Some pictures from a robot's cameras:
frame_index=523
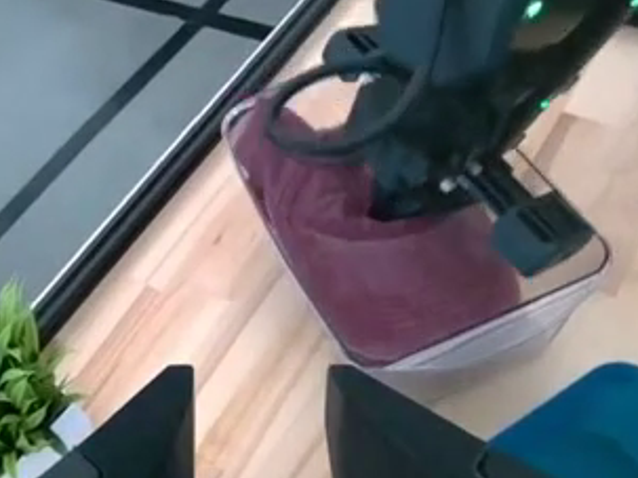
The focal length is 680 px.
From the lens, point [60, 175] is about 1.87 m away.
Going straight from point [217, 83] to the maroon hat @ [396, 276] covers 1.73 m.
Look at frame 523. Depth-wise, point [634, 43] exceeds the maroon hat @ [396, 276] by 0.24 m.
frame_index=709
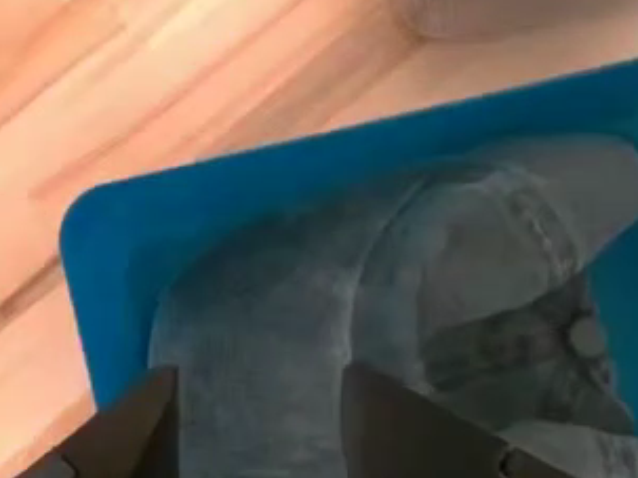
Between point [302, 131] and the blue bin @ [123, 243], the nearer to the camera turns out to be the blue bin @ [123, 243].
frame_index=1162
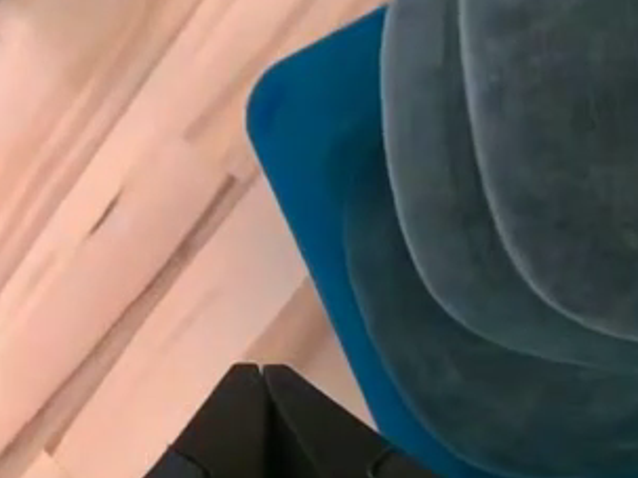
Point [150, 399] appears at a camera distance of 0.29 m.
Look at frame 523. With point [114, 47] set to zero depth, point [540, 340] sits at -1.77 m.
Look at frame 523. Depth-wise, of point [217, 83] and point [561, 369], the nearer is point [561, 369].
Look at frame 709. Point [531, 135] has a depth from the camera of 0.28 m.
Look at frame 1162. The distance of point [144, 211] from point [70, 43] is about 0.09 m.
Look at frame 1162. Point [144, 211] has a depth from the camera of 0.30 m.
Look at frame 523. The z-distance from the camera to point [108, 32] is 2.28 m.
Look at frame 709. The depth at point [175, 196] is 0.24 m.
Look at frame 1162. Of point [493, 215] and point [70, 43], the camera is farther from point [70, 43].
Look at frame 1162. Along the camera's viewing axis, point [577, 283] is 0.19 m out.
